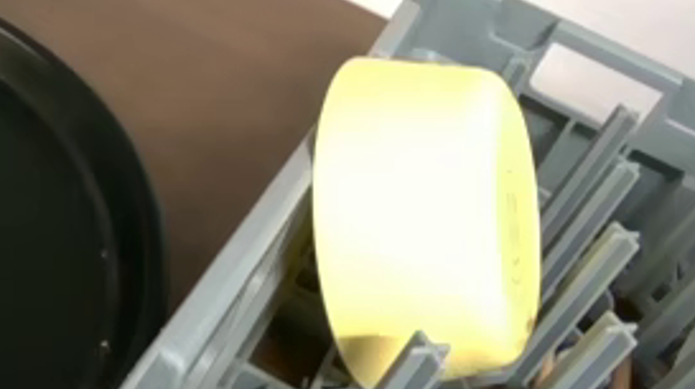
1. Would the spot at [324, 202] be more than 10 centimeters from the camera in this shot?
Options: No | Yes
Yes
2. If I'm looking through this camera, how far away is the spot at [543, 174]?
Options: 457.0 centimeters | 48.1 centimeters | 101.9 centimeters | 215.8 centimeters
48.1 centimeters
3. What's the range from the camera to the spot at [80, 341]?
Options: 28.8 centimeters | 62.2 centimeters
28.8 centimeters
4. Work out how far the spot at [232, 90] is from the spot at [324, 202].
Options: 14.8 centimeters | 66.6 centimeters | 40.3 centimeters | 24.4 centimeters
24.4 centimeters
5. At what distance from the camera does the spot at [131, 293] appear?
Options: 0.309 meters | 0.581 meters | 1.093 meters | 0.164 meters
0.309 meters
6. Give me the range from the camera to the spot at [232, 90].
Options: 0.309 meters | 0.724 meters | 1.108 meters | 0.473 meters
0.473 meters
